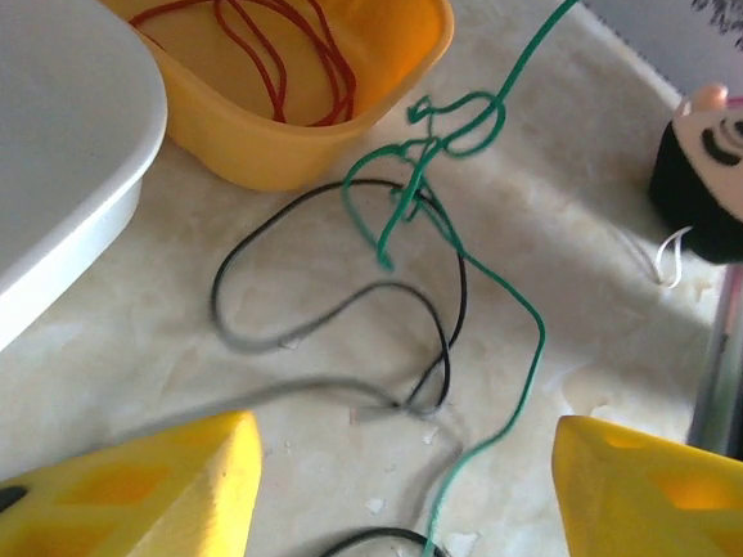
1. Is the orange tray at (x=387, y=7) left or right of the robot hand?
Looks like left.
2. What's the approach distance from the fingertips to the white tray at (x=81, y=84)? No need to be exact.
Close to 5 in.
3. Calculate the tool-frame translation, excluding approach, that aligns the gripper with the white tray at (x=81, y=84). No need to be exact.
It's 5 in left and 2 in up.
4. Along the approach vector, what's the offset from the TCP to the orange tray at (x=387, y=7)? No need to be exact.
10 in forward.
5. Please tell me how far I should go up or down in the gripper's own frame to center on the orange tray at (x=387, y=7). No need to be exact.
It's 3 in up in the gripper's frame.
